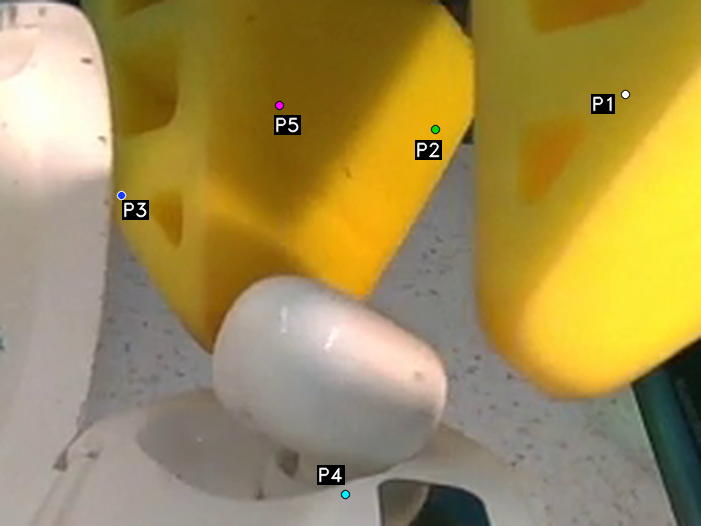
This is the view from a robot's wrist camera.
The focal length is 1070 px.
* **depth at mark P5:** 10.7 centimeters
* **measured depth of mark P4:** 7.9 centimeters
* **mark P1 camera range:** 7.0 centimeters
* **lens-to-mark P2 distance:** 13.1 centimeters
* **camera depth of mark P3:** 10.4 centimeters
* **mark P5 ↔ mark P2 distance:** 3.0 centimeters
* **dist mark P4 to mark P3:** 4.1 centimeters
